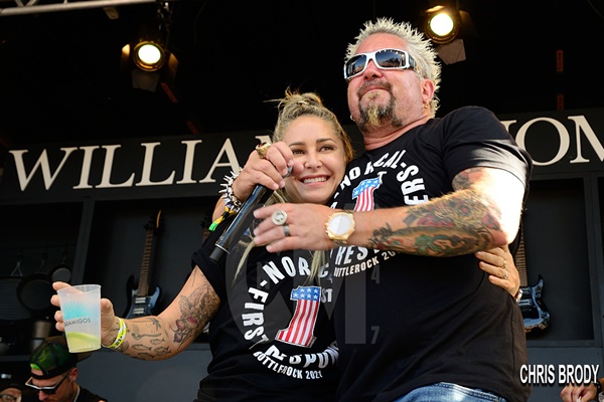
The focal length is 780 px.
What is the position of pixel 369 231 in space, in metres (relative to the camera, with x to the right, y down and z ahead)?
(0.14, 0.06, 1.65)

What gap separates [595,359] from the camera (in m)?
4.23

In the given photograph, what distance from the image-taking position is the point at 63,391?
15.8 ft

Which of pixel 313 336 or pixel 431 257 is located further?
pixel 313 336

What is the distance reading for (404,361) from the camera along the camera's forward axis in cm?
172

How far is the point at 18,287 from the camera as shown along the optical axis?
224 inches

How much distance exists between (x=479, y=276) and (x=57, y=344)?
3.71 m

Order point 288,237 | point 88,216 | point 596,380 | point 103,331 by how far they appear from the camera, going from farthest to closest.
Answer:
1. point 88,216
2. point 596,380
3. point 103,331
4. point 288,237

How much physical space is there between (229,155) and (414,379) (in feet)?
11.6

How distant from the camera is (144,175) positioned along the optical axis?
5.16 metres

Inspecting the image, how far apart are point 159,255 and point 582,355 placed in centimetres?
287

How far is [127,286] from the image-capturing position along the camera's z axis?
5.28 metres

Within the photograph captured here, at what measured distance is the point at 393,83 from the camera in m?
2.25

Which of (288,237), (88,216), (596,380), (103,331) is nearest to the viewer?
(288,237)

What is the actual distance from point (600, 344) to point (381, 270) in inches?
114

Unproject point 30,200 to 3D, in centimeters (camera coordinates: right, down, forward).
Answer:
(-183, 0, 527)

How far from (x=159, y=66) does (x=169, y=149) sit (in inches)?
22.1

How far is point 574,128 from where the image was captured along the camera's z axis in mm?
4672

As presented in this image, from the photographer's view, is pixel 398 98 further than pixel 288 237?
Yes

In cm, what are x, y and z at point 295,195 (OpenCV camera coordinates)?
(-2, -2, 244)

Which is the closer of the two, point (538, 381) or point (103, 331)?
point (103, 331)

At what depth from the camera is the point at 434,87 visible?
7.80ft

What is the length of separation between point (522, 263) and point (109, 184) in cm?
271
